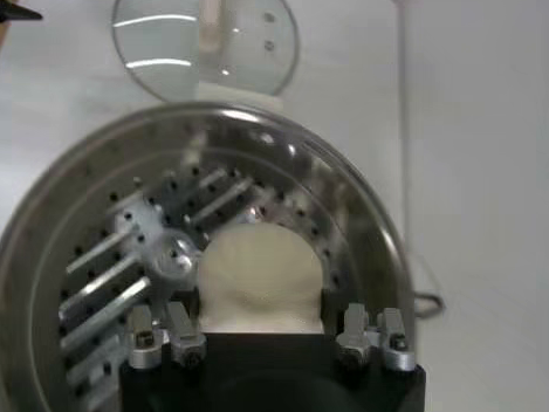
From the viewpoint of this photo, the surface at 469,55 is 524 mm away.
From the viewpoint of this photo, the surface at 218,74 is 538 mm away.
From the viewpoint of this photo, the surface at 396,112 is 591 mm away.
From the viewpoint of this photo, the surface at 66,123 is 463 mm away.
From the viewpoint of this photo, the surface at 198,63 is 535 mm away.
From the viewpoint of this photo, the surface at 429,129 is 573 mm away.
